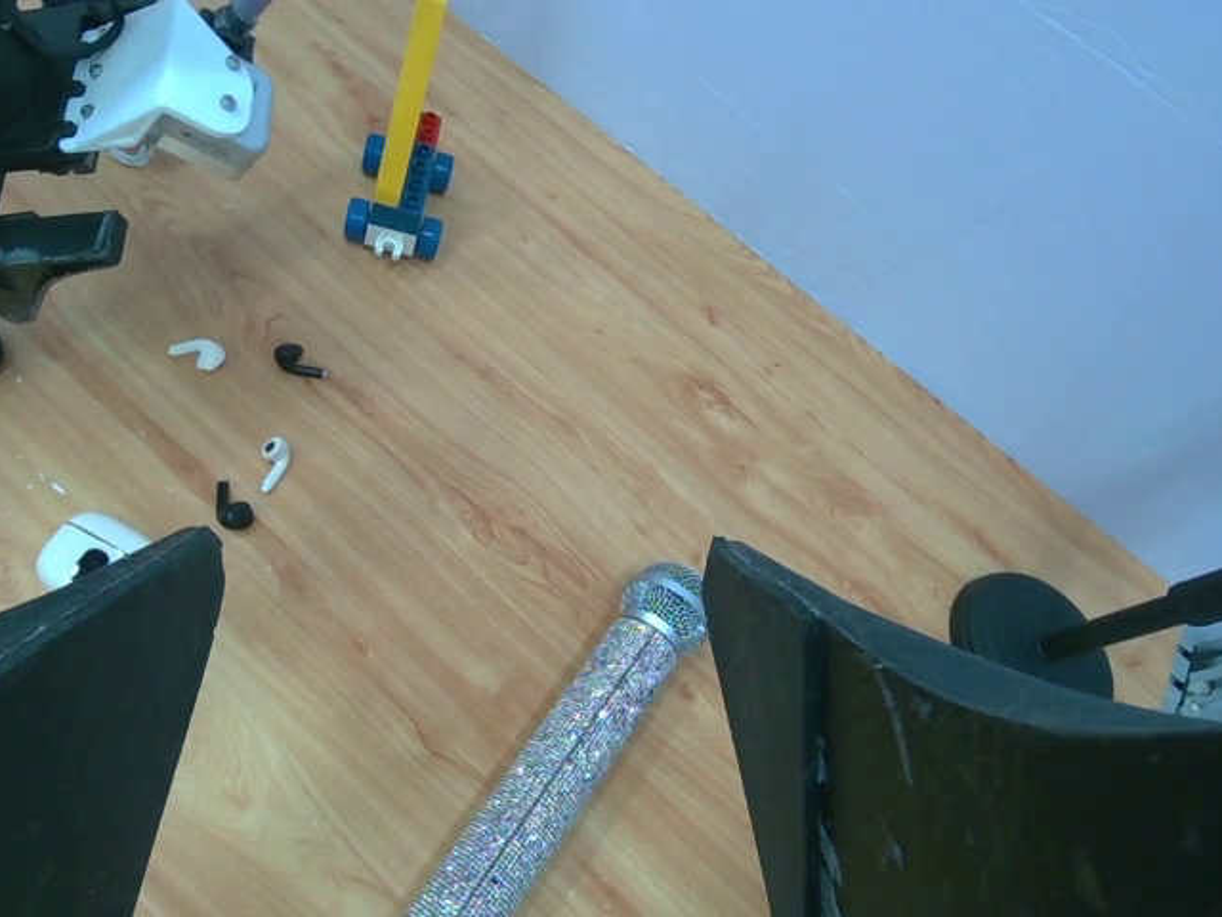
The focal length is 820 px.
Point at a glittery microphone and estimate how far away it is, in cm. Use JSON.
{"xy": [503, 851], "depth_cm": 36.1}
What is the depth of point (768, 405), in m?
0.574
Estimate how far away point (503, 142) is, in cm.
63.1
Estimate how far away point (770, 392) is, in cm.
58.0
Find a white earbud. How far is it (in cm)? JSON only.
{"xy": [277, 453], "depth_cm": 45.3}
